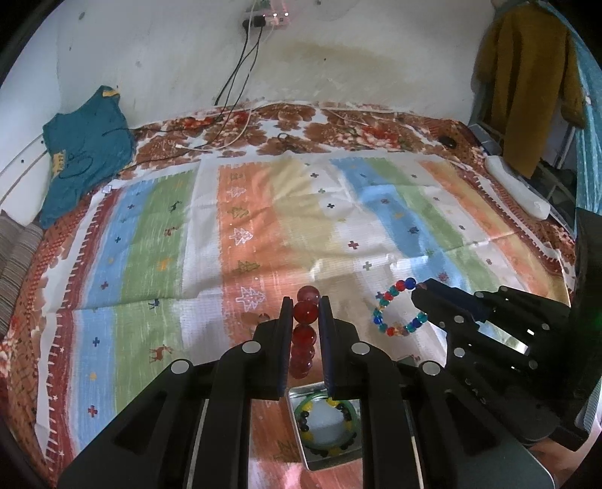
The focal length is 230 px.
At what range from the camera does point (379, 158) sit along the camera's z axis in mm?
677

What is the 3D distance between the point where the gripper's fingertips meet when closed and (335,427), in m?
0.194

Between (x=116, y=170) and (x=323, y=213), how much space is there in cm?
66.7

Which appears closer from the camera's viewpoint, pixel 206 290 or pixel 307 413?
pixel 307 413

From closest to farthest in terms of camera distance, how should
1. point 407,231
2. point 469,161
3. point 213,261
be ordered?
point 213,261 → point 407,231 → point 469,161

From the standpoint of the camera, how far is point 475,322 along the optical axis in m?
0.114

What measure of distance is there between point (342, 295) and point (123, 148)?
2.682 feet

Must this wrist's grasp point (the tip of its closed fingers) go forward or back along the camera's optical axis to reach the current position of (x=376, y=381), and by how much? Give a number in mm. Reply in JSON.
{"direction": "back", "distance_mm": 69}

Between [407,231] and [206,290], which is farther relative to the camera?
[407,231]

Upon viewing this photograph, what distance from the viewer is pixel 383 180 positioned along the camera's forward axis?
57.9cm

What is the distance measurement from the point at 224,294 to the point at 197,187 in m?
0.303

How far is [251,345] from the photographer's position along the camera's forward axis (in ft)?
0.256

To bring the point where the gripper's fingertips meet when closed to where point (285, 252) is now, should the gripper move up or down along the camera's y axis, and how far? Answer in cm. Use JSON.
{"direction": "up", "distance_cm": 2.7}

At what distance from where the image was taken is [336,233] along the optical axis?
41.8cm

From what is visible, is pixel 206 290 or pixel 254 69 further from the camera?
pixel 254 69

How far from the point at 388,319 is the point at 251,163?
1.632ft

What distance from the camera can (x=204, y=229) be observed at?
0.400 metres

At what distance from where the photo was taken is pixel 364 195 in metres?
0.515

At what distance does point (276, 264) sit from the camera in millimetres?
365

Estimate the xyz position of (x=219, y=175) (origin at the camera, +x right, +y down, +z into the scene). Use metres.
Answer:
(-0.211, -0.179, 0.524)

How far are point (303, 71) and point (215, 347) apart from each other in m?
0.951

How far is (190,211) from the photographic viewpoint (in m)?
0.429

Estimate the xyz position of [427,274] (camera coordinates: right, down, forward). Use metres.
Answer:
(0.218, 0.047, 0.371)

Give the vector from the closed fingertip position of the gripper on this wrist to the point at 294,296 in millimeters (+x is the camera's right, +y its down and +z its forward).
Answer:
(-16, 36, 202)

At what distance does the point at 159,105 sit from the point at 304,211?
31.56 inches

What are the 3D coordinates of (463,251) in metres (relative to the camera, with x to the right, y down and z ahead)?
(0.346, 0.009, 0.421)

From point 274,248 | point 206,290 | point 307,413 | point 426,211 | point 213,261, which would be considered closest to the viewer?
point 307,413
